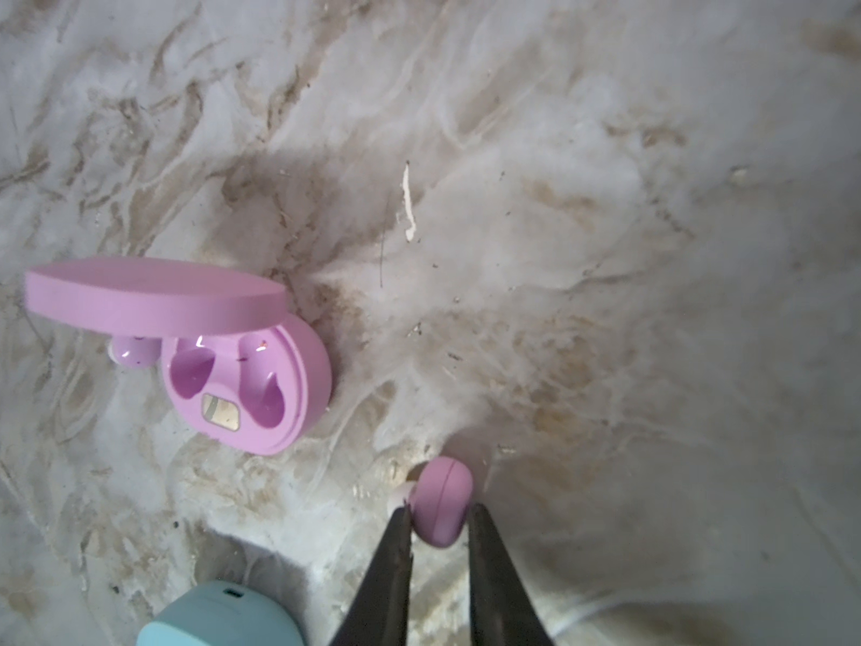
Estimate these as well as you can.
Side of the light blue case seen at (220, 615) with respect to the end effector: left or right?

For the light blue case seen at (220, 615), it's left.

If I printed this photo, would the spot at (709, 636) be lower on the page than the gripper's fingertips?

Yes.

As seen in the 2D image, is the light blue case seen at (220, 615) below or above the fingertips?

In the 2D image, the light blue case seen at (220, 615) is below the fingertips.

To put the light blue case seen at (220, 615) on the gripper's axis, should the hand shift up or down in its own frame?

In the tool frame, pointing straight at the light blue case seen at (220, 615) requires the gripper to move down.

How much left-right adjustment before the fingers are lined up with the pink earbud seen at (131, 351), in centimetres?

Maybe 11.0 centimetres left.

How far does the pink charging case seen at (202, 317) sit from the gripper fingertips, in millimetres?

Close to 72 millimetres.

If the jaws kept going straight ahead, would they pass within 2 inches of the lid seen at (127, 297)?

no

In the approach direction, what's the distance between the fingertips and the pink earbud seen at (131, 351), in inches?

2.1 inches from the fingertips.

